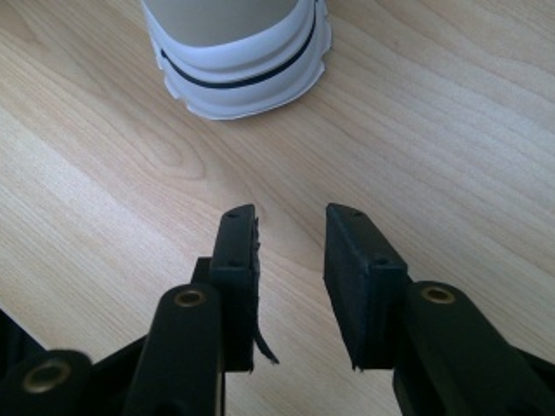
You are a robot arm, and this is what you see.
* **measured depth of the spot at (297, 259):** 178 millimetres.
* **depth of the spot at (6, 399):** 50 millimetres.
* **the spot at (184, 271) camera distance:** 181 millimetres.
